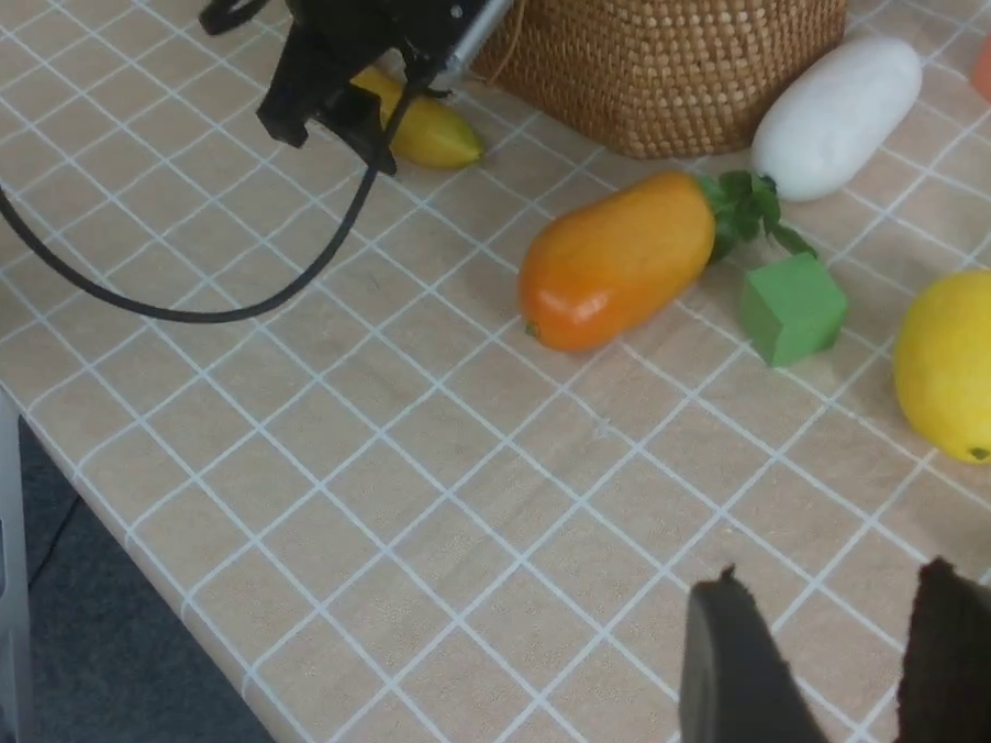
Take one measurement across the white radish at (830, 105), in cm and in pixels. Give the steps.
Actual size ≈ 5.5 cm
Opposite edges: (801, 76), (876, 151)
Size in pixels = √((876 − 801)² + (151 − 76)²) = 106 px
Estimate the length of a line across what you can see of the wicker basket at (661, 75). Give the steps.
Actual size ≈ 17.6 cm
Opposite edges: (486, 79), (792, 79)
Size in pixels = 792 − 486 = 306 px
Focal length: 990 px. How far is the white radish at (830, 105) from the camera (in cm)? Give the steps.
Distance = focal length × actual size ÷ size in pixels = 990 × 5.5 ÷ 106 = 51.4 cm
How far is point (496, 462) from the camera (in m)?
0.478
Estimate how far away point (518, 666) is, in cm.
42.2
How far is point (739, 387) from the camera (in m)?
0.486
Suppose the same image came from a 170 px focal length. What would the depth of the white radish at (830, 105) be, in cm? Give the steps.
Distance = focal length × actual size ÷ size in pixels = 170 × 5.5 ÷ 106 = 8.8 cm
